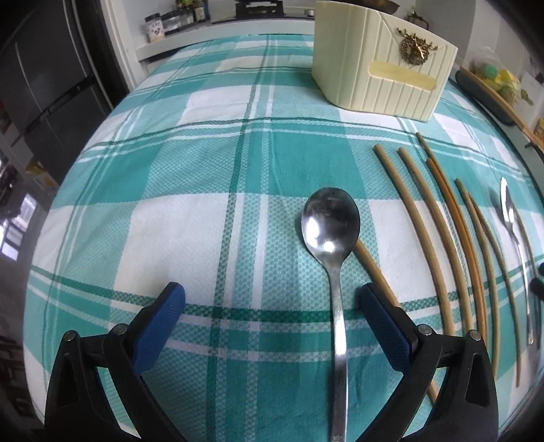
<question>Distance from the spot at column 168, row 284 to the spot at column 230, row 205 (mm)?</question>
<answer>~64 millimetres</answer>
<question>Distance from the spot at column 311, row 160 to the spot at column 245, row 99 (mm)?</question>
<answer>~121 millimetres</answer>
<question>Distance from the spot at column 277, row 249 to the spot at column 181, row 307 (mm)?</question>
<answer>~65 millimetres</answer>
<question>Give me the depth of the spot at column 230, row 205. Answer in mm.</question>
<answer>~136 millimetres</answer>
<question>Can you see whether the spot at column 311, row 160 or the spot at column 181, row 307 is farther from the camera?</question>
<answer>the spot at column 311, row 160</answer>
